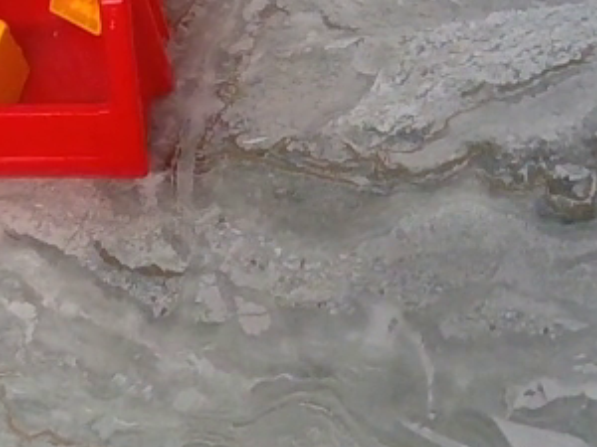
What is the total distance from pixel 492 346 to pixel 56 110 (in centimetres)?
17.5

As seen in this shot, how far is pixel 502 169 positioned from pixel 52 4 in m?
0.204

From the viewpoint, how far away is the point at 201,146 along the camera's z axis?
0.322m

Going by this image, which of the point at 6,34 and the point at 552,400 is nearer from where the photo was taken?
the point at 552,400

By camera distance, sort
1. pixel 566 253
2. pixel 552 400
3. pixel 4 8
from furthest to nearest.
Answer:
pixel 4 8, pixel 566 253, pixel 552 400

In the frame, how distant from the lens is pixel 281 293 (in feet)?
0.957

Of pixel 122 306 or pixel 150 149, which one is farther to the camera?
pixel 150 149

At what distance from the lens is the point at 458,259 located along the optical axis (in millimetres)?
292

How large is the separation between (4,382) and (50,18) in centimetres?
17.4

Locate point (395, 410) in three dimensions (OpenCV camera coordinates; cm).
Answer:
(3.2, 6.4, 27.0)

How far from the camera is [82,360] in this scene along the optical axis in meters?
0.286

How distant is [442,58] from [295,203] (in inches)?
3.44

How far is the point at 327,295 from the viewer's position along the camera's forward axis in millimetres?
290

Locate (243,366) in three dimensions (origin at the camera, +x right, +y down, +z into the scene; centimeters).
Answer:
(-2.0, 5.2, 28.0)

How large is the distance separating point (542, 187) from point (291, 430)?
0.128m

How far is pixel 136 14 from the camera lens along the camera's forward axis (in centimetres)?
27.4

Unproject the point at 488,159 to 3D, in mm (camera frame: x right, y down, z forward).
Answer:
(71, -24, 309)

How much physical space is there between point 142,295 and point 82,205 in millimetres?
50

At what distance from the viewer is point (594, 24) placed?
1.085 ft

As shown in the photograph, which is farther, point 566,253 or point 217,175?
point 217,175

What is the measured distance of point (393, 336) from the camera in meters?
0.281

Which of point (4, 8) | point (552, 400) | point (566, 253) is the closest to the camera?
point (552, 400)

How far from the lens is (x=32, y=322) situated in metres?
0.294
